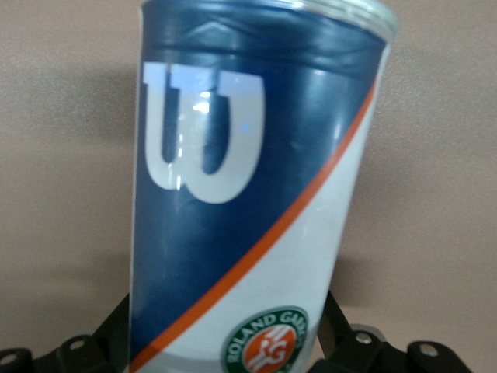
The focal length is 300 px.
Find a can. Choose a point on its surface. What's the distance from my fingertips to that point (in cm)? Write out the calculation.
Where the fingertips would meet: pixel (230, 297), depth ≈ 16.4 cm
Can: pixel (258, 89), depth ≈ 7.4 cm
Forward = object depth - fingertip depth = 7.4 - 16.4 = -9.0 cm
Right of the fingertips ≈ 1.3 cm
Down from the fingertips ≈ -8.4 cm
Straight-line distance = √(forward² + right² + down²) = √((-9.0)² + 1.3² + (-8.4)²) = 12.4 cm
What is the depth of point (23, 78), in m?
0.130
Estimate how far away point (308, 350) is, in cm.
11.1
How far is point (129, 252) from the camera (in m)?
0.151
